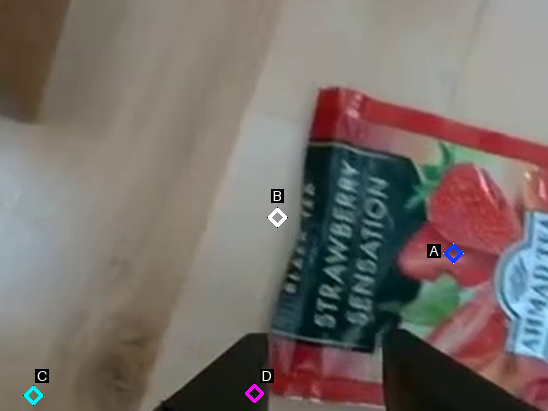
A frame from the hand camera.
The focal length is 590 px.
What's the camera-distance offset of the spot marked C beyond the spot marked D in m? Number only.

0.032

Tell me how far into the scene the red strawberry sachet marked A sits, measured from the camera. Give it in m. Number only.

0.129

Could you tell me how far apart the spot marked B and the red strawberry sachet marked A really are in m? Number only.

0.040

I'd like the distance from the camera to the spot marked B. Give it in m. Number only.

0.126

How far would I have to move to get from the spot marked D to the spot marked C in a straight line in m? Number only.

0.055

